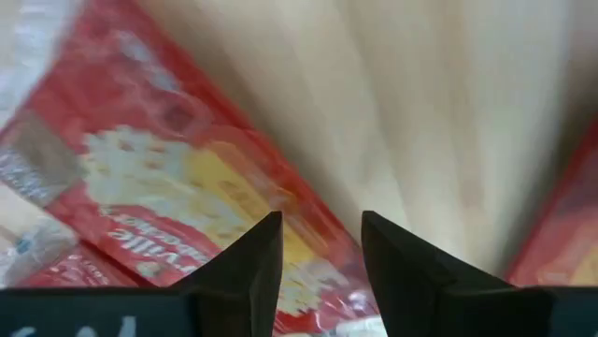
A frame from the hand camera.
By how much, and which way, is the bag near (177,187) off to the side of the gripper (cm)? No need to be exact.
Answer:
Roughly 6 cm to the left for the bag near (177,187).
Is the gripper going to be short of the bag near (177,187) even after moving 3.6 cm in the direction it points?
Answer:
no
